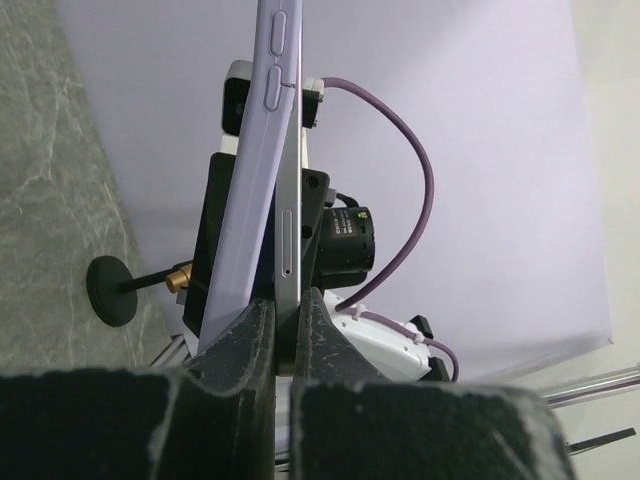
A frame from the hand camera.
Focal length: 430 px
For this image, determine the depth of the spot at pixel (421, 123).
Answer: 798 millimeters
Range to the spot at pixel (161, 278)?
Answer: 634 millimeters
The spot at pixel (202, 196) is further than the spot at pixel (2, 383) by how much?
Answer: 775 millimeters
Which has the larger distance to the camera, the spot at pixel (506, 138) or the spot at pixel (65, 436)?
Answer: the spot at pixel (506, 138)
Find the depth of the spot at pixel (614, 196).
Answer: 863 millimeters
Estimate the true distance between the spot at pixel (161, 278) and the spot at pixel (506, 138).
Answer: 660 millimeters
